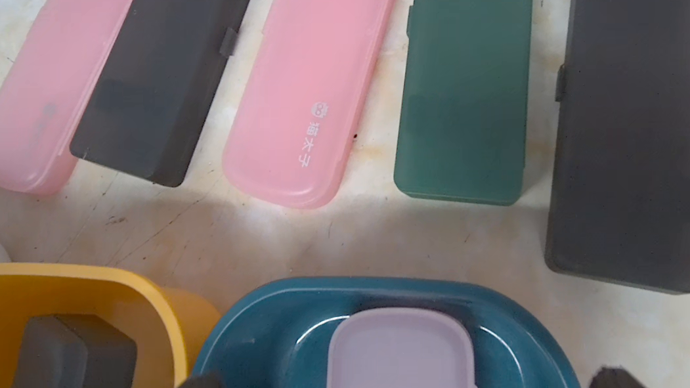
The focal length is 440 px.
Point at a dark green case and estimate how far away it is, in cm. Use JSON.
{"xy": [464, 103], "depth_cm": 25.3}
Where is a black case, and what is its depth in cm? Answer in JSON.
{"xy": [144, 113], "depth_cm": 29.3}
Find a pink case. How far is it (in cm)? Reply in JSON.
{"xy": [289, 144], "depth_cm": 27.2}
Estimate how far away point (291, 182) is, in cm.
26.6
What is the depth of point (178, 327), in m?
0.205
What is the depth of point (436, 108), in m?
0.256
